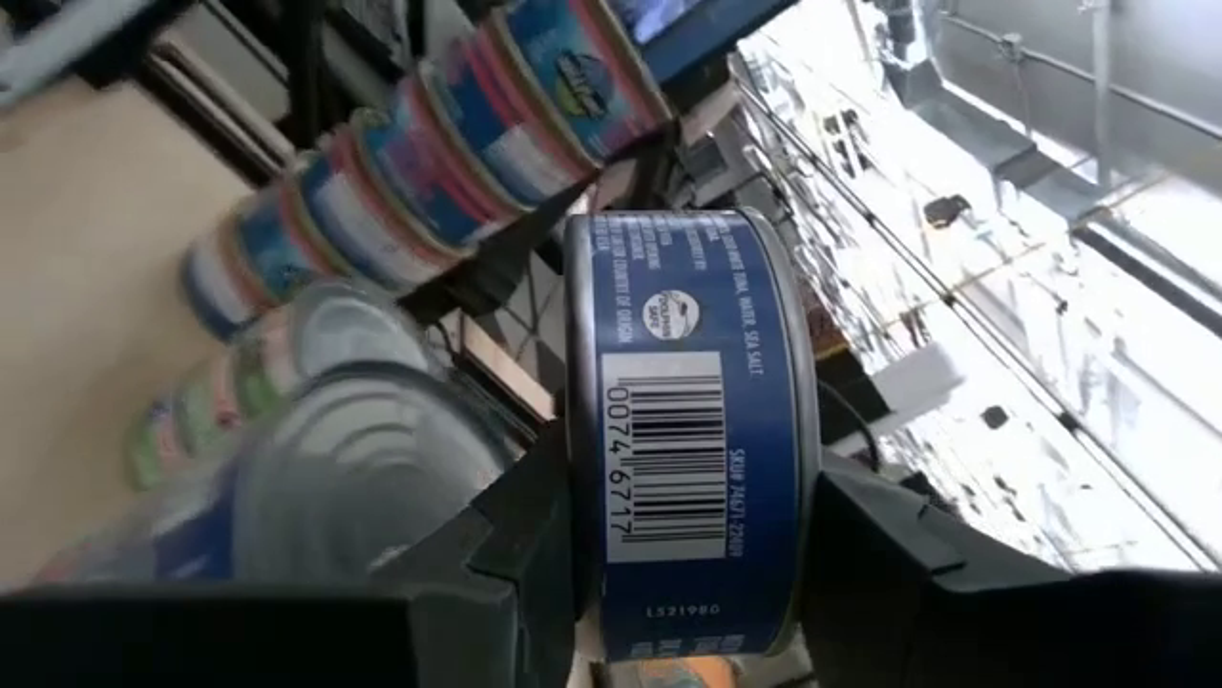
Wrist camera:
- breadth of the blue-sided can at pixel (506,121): 3.7 cm
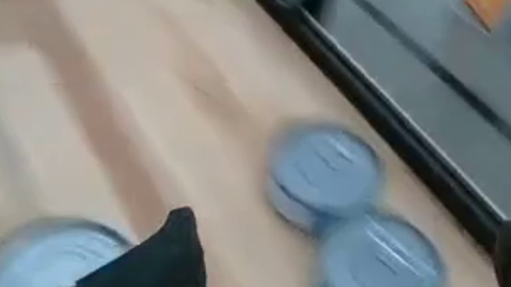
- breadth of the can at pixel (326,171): 8.0 cm
